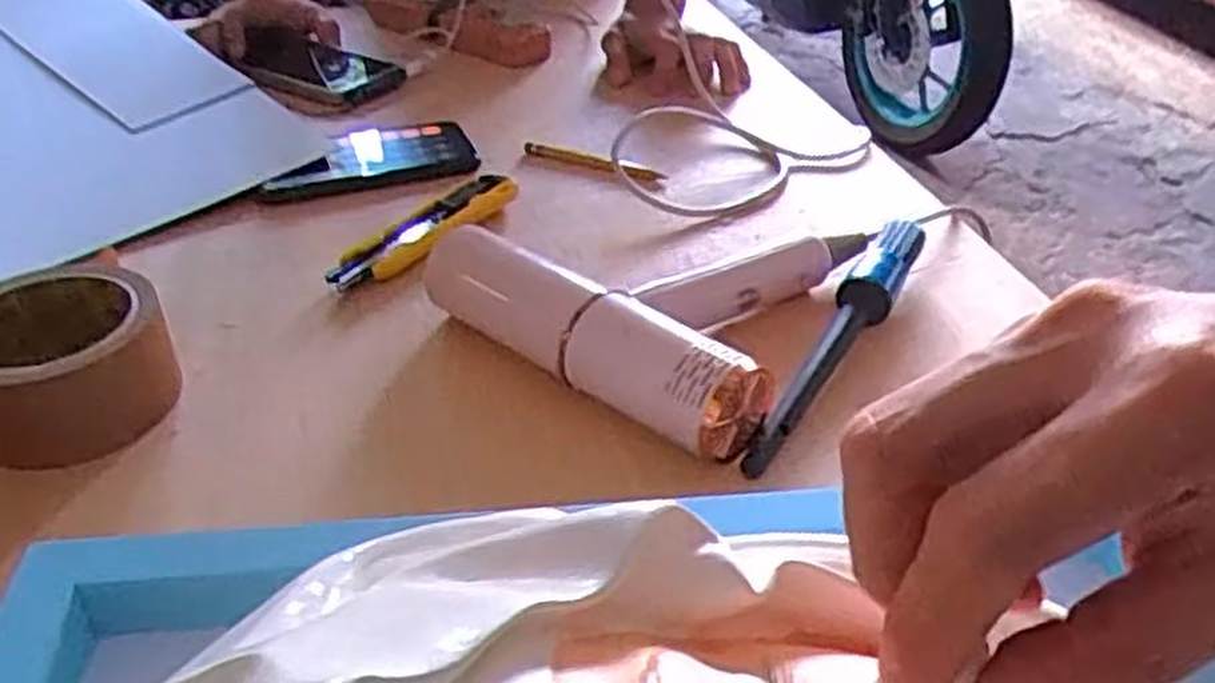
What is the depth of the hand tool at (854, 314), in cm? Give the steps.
Opposite edges: (922, 224), (741, 467)
Actual span across the line of sight ≈ 15.4 cm
Span in pixels = sqrt((922 - 741)^2 + (467 - 224)^2) = 303 px
Focal length ≈ 1020 px
Depth = focal length * actual span / span in pixels = 1020 * 15.4 / 303 = 51.8 cm
